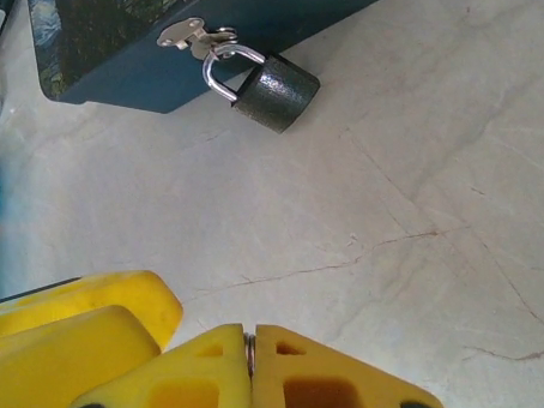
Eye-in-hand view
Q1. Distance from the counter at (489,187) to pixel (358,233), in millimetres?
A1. Around 56 mm.

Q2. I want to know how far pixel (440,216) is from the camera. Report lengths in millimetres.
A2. The depth is 193 mm.

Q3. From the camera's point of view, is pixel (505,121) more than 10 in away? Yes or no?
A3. no

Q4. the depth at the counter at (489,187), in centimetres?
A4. Around 18.2 cm.

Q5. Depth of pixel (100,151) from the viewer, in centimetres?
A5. It's about 31.4 cm away.

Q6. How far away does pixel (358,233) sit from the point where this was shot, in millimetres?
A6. It's about 212 mm away.

